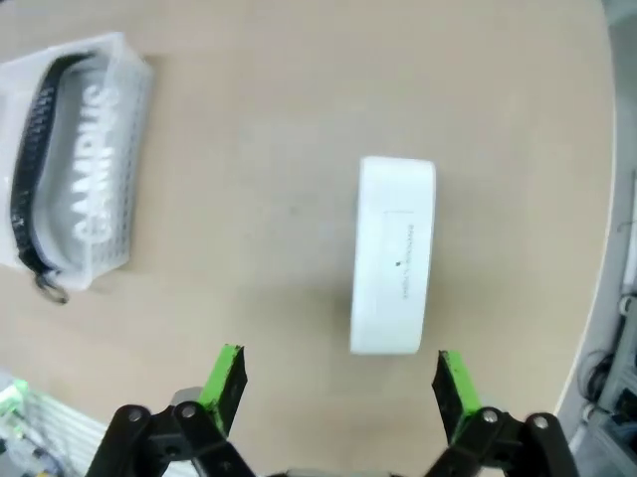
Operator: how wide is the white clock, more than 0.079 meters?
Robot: No
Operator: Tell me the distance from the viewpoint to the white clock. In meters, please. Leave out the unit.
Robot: 0.233
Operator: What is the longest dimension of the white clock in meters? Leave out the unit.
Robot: 0.136
